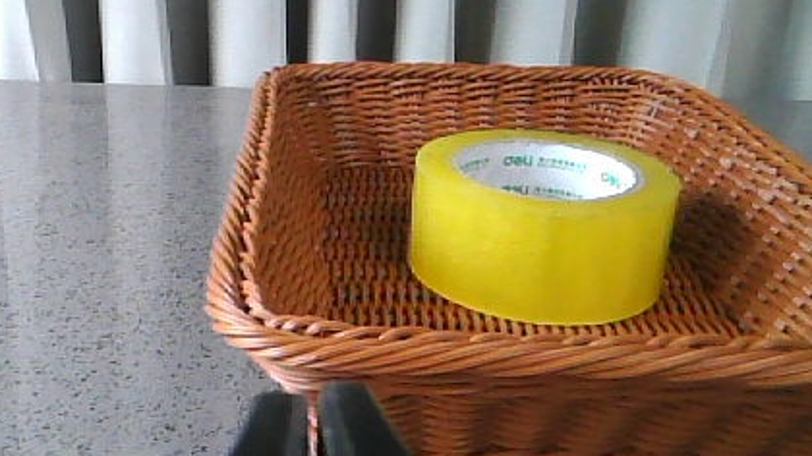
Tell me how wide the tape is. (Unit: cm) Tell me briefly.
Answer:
I'd estimate 11 cm.
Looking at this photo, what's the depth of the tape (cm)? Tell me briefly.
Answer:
About 36 cm from the camera.
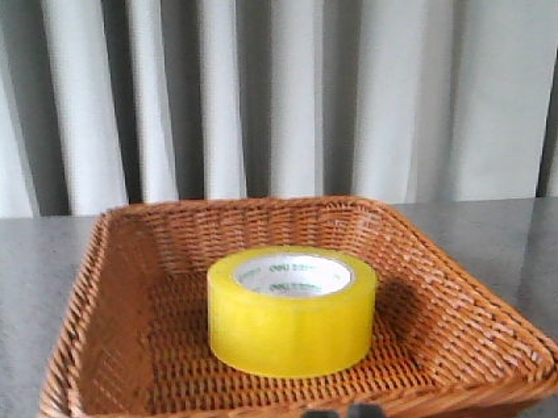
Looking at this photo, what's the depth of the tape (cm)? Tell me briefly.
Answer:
About 38 cm from the camera.
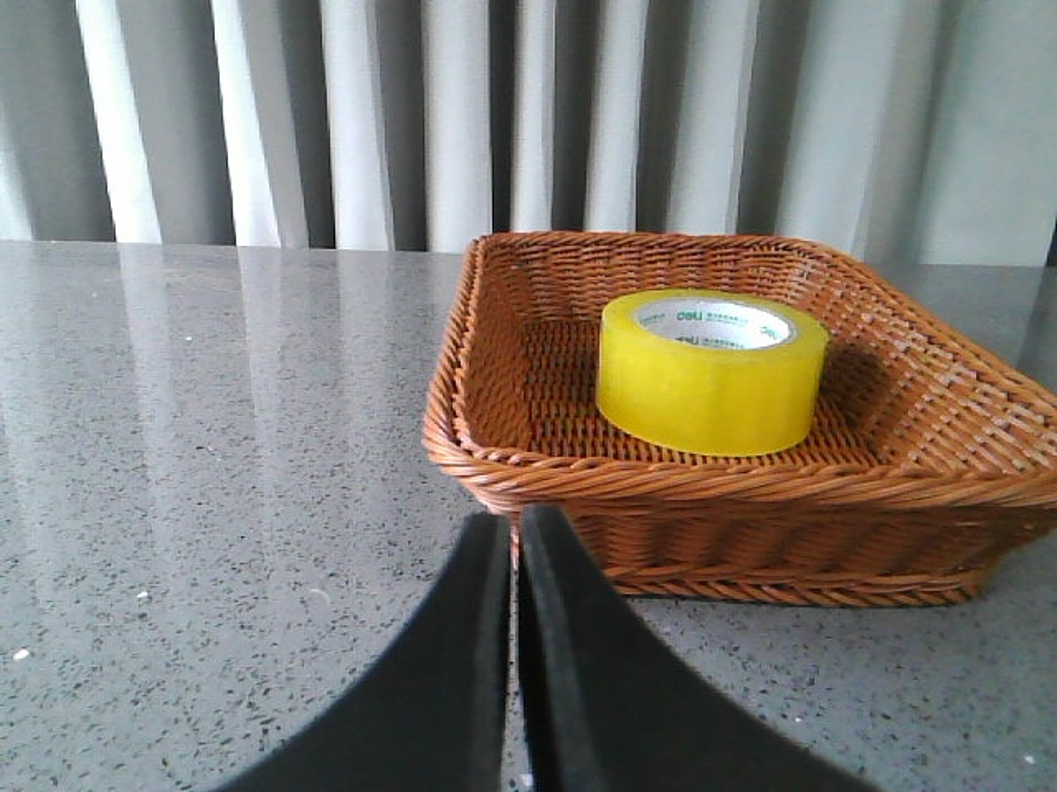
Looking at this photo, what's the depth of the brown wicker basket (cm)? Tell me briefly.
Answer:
About 25 cm from the camera.
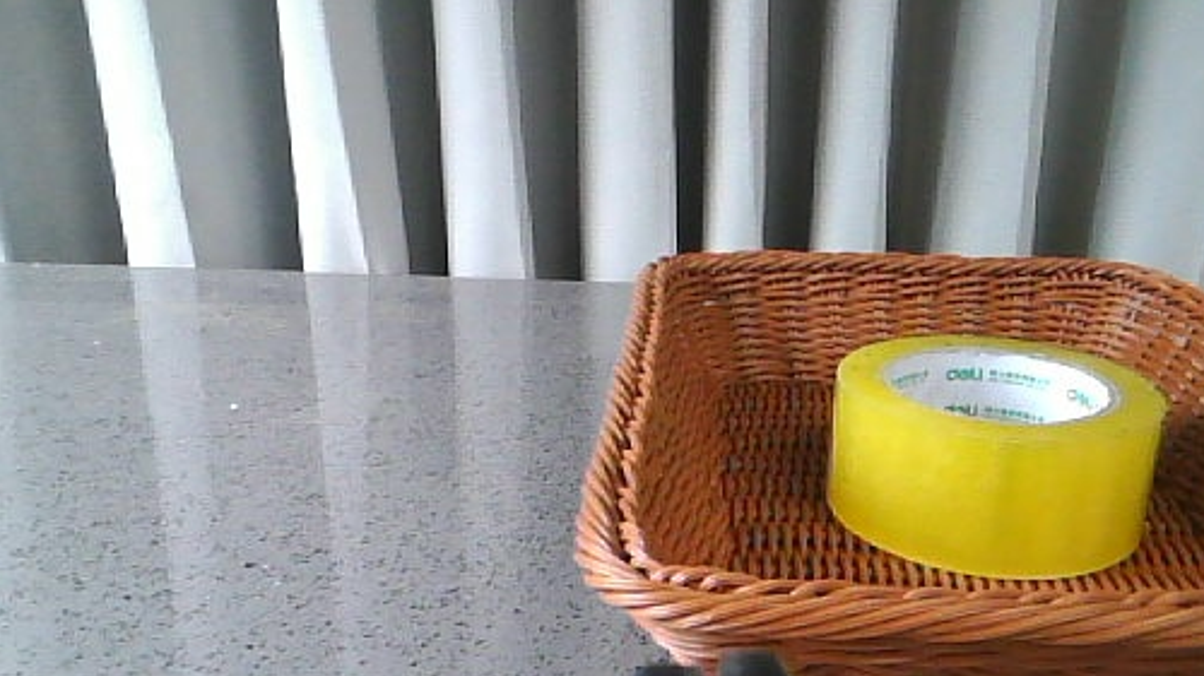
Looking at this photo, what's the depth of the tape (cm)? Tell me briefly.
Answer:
About 36 cm from the camera.
